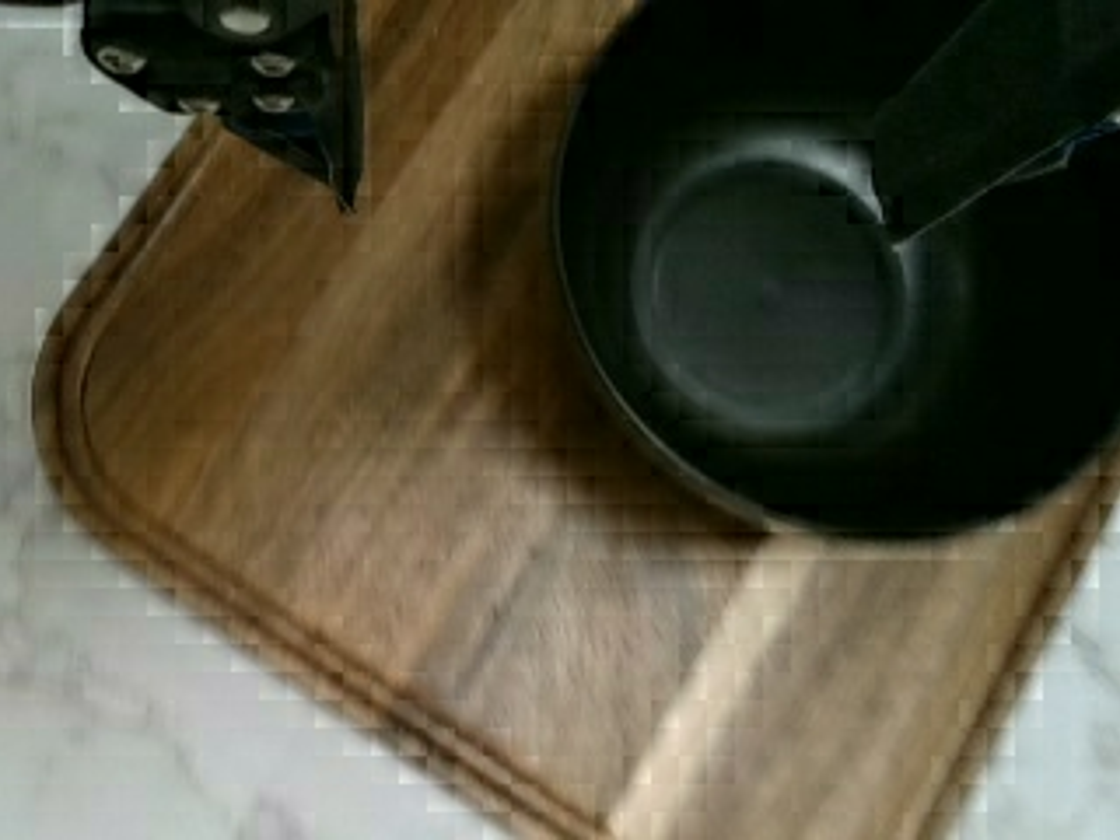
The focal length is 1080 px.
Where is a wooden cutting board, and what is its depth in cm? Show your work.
Pixel: (330, 442)
Edges: (184, 143), (995, 719)
Size in the image = sqrt((995 - 184)^2 + (719 - 143)^2) = 995 px
Real size: about 30.8 cm
Depth = focal length * real size / size in the image = 1080 * 30.8 / 995 = 33.4 cm
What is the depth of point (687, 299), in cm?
34.6
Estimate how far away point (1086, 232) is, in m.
0.307
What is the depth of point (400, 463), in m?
0.335
